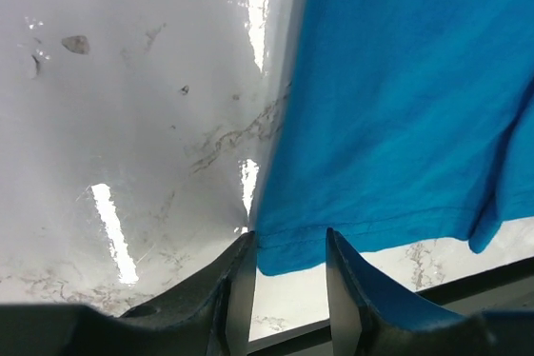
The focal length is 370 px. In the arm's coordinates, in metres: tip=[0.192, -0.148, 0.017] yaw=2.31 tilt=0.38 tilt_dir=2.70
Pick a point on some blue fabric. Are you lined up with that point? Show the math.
Blue fabric: pixel (438, 118)
Where the gripper would land: (281, 224)
Gap right in the picture ≈ 0.066 m
Gap up in the picture ≈ 0.037 m
Picture right, in the arm's axes = (cos(yaw), sin(yaw)) = (cos(2.31), sin(2.31)) = (-0.674, 0.739)
Picture up, in the arm's axes = (-sin(yaw), cos(yaw)) = (-0.739, -0.674)
Move = gap right × picture right + gap up × picture up = 0.066 × (-0.674, 0.739) + 0.037 × (-0.739, -0.674) = (-0.072, 0.024) m
Goal = tip + move = (0.192, -0.148) + (-0.072, 0.024) = (0.120, -0.124) m
Distance to move = √((-0.072)² + 0.024²) = 0.076 m
Lined up (within 0.02 m)? 0.076 ≥ 0.02, so no
